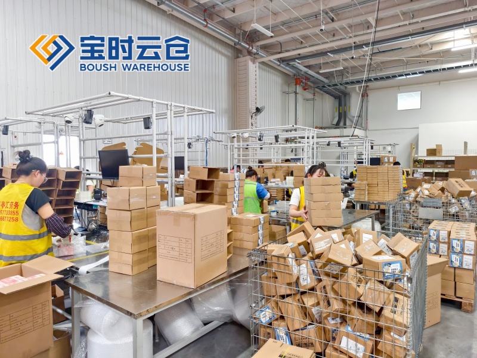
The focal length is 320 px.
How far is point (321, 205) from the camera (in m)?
3.644
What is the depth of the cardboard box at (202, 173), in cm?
282.2
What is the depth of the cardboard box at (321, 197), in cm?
351.2
